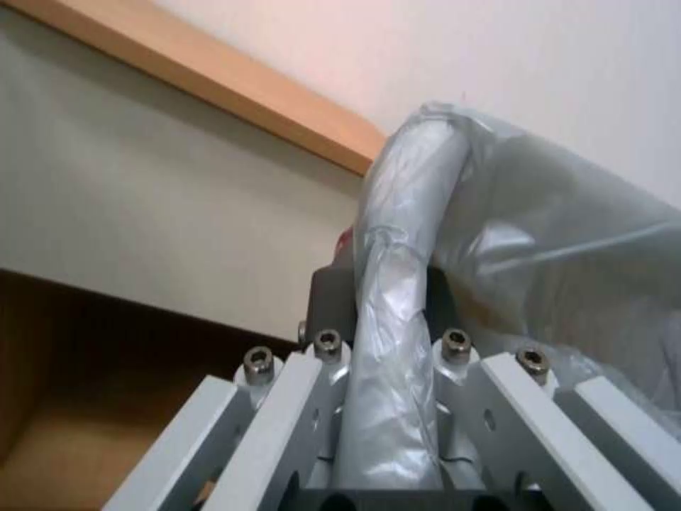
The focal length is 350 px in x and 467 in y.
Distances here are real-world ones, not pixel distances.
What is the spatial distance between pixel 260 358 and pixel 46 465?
44.5 centimetres

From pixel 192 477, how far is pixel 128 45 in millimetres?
221

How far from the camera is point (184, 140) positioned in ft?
0.820

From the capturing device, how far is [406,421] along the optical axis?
83 mm

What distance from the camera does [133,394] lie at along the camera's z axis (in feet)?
1.579

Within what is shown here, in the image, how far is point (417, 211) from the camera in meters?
0.112

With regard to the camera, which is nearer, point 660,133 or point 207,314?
point 207,314

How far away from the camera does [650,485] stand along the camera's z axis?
62 millimetres

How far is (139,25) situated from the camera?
0.271 meters

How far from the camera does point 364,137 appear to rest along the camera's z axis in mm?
378

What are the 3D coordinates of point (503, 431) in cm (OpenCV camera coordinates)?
(3.6, 2.9, 7.5)

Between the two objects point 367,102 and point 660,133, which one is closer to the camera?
point 367,102

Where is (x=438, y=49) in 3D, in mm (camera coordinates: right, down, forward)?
(172, -276, 616)

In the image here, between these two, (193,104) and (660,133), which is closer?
(193,104)

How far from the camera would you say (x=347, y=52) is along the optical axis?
22.84 inches

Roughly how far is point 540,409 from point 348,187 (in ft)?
0.776

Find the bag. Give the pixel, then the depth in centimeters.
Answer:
(393, 334), 9.3 centimeters

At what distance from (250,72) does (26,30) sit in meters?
0.209
